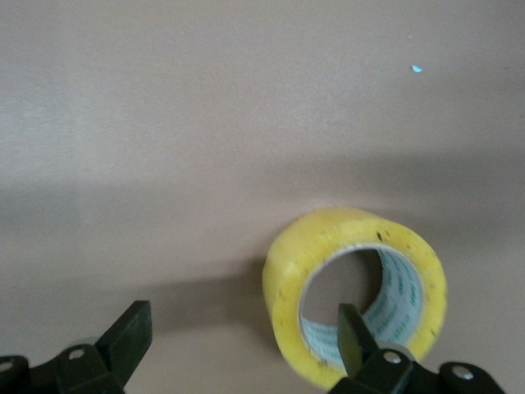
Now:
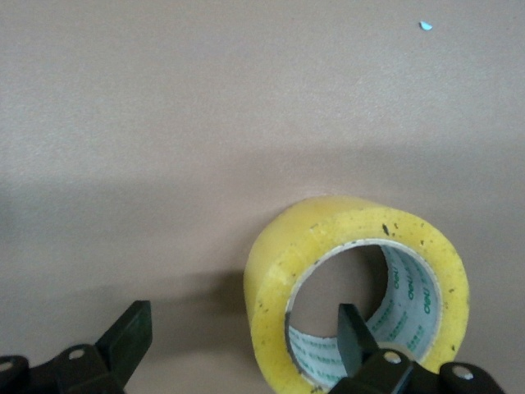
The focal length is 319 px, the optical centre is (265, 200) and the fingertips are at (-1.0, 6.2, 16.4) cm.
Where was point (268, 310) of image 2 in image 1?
[286, 298]
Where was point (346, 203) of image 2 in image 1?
[348, 214]
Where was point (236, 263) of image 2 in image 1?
[257, 260]
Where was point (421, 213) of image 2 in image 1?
[407, 223]
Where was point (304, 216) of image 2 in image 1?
[314, 224]
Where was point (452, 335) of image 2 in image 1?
[433, 322]
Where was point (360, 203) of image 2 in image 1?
[359, 215]
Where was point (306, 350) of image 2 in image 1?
[313, 334]
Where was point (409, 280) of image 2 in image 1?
[399, 278]
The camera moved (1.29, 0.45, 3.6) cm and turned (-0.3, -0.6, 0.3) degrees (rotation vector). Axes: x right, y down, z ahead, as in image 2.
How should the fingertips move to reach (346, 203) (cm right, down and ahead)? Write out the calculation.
Same point in image 1: (348, 214)
Lens distortion: small
Corrected for the turn = (348, 214) rotated by (0.3, 0.6, -0.3) degrees = (352, 212)
Disparity in y = 212 - 203 = 9 px, too small to triangulate
Estimated depth: about 15.5 cm
Right of the camera = (x - centre x) * depth / focal length = (346 - 265) * 15.5 / 319 = 3.9 cm
Down from the camera = (y - centre y) * depth / focal length = (203 - 200) * 15.5 / 319 = 0.1 cm
From the fingertips = (right, down, depth) - fingertips = (3.9, 0.1, 15.5) - (-1.0, 6.2, 16.4) = (4.9, -6.1, -0.9) cm
If I closed now, would that point be between the fingertips? no
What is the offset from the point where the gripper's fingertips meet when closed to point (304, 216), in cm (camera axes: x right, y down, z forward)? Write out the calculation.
Same point in image 1: (314, 224)
Lens distortion: small
Corrected for the turn = (314, 224) rotated by (0.3, 0.6, -0.3) degrees = (318, 222)
Disparity in x = 318 - 304 = 14 px
Pixels from centre = 318 - 265 = 53 px
Depth = (focal length * move right - pixels from centre * move ahead) / disparity = (319 * 1.29 - 53 * 3.6) / 14 = (411.51 - 190.8) / 14 = 220.71 / 14 = 15.8 cm
Right of the camera = (x - centre x) * depth / focal length = (304 - 265) * 15.8 / 319 = 1.9 cm
Down from the camera = (y - centre y) * depth / focal length = (216 - 200) * 15.8 / 319 = 0.8 cm
From the fingertips = (right, down, depth) - fingertips = (1.9, 0.8, 15.8) - (-1.0, 6.2, 16.4) = (2.9, -5.4, -0.6) cm
If I closed now, would that point be between the fingertips? no
